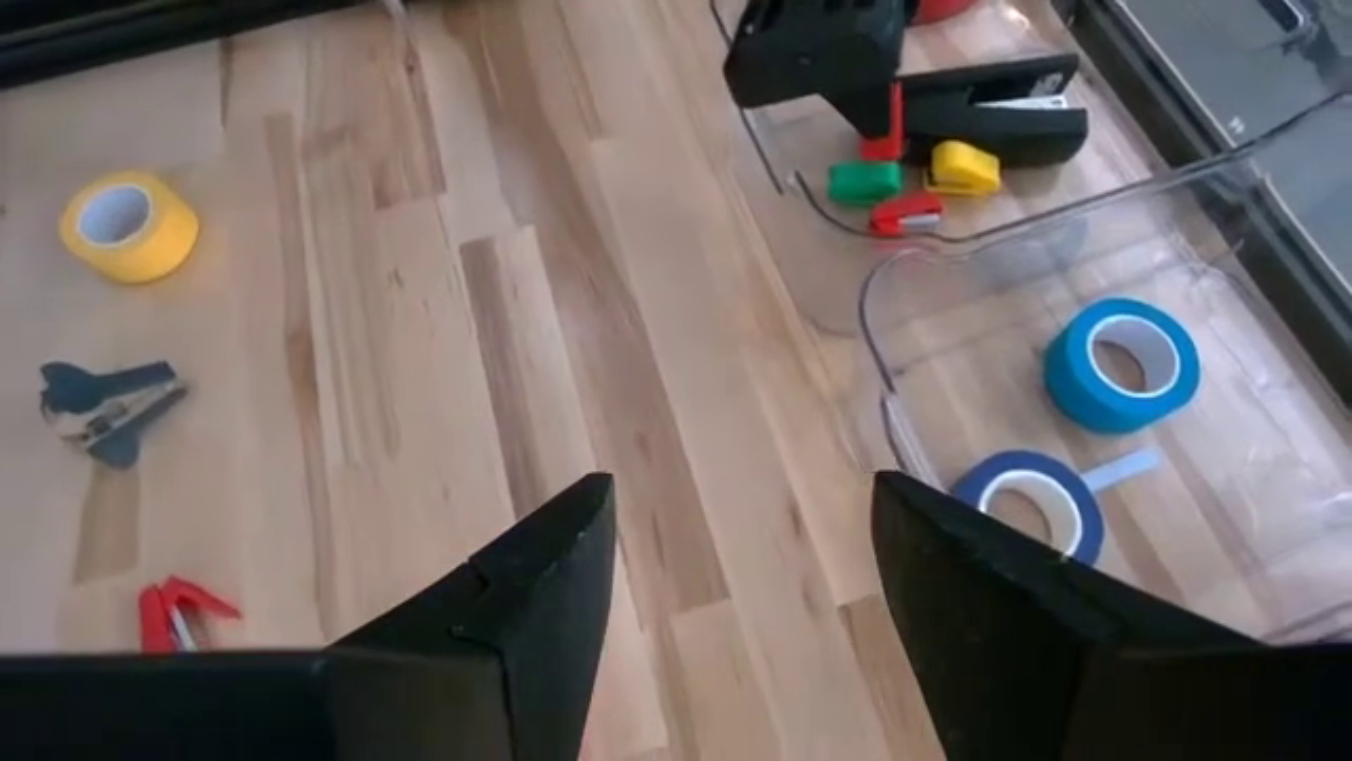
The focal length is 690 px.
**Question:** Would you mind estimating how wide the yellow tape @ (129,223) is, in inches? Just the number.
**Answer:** 2.6

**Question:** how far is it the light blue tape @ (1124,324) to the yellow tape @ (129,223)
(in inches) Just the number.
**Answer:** 21.8

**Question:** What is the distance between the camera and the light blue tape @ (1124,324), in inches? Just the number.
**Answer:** 13.0

